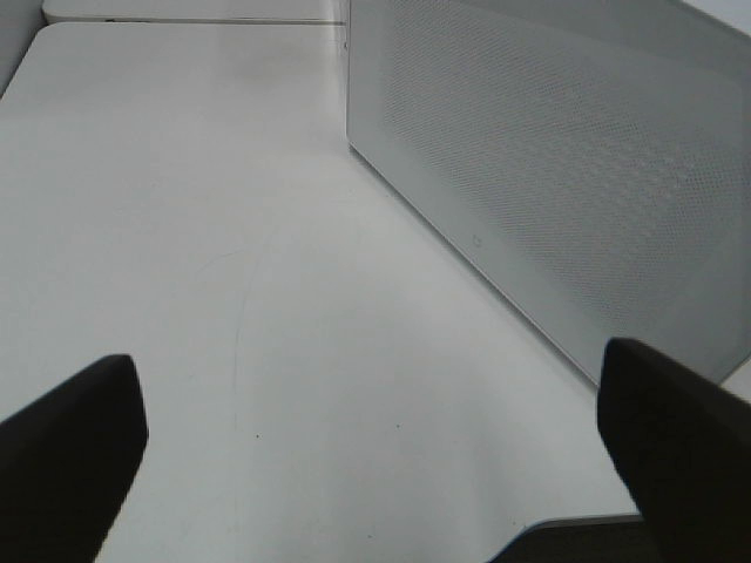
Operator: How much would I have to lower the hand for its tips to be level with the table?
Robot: I'd estimate 245 mm.
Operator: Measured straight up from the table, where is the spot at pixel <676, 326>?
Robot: It's 102 mm up.
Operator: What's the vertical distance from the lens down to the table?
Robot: It's 358 mm up.
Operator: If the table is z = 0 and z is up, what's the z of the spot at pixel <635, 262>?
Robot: It's 118 mm up.
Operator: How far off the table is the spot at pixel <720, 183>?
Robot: It's 186 mm up.
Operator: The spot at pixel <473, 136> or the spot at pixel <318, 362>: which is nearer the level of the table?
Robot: It's the spot at pixel <318, 362>.
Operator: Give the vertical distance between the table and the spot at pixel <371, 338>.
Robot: It's 0 mm up.
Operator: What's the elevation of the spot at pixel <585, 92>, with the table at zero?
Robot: It's 187 mm up.
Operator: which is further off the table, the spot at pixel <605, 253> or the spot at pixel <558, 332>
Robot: It's the spot at pixel <605, 253>.
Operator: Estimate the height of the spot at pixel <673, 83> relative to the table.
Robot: It's 214 mm up.
